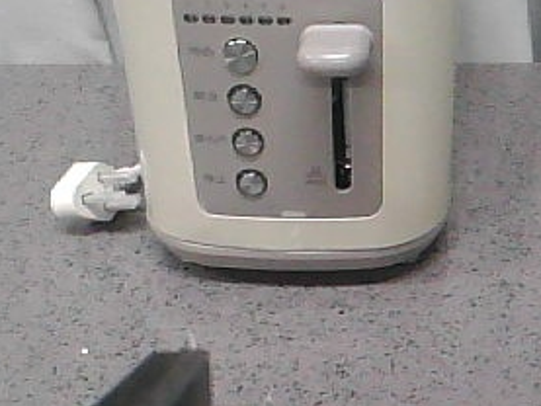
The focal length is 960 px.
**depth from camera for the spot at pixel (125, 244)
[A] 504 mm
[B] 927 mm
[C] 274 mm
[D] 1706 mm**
[A]

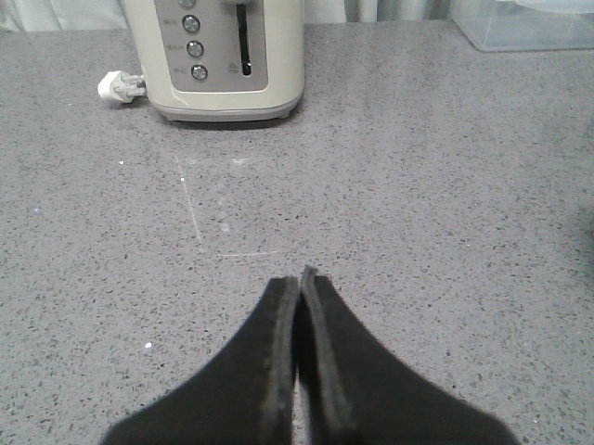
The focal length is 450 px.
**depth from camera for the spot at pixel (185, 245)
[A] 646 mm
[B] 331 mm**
[B]

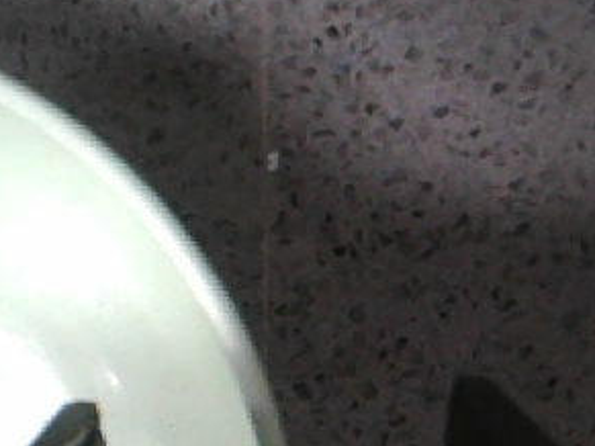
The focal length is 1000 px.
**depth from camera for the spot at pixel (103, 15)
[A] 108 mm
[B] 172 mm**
[B]

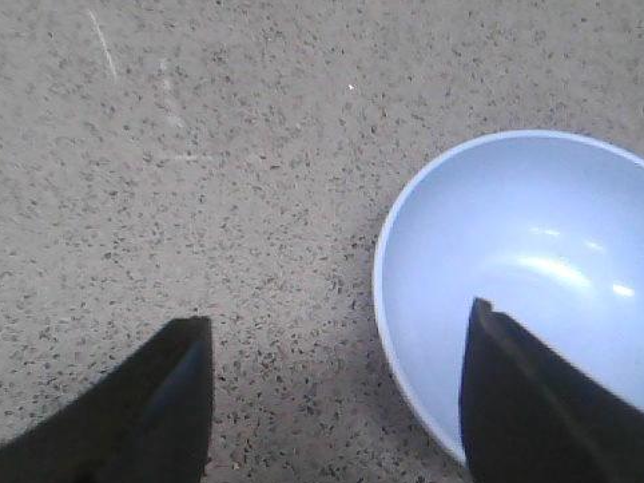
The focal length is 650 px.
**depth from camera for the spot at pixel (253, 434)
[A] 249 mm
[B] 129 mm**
[A]

